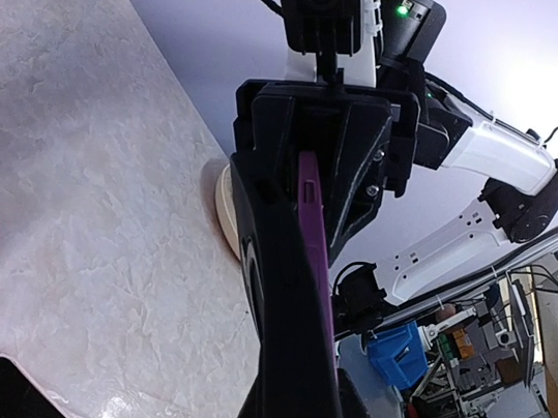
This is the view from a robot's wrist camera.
Input: what depth is the point at (80, 43) at
Reply in plain English.
Output: The scene depth at the point at (80, 43) is 353 mm.
Input: what depth is the point at (284, 301) at
Reply in plain English.
Output: The scene depth at the point at (284, 301) is 72 mm.
Input: what depth is the point at (468, 196) at
Reply in plain English.
Output: The scene depth at the point at (468, 196) is 685 mm.
Input: what depth is the point at (17, 64) at
Reply in plain English.
Output: The scene depth at the point at (17, 64) is 253 mm.
Input: what depth is the point at (127, 21) at
Reply in plain English.
Output: The scene depth at the point at (127, 21) is 481 mm.
Input: what depth is the point at (460, 372) at
Reply in plain English.
Output: The scene depth at the point at (460, 372) is 3348 mm.
Input: the depth at the point at (7, 120)? Reply in plain English.
Output: In camera coordinates, the point at (7, 120) has a depth of 229 mm.
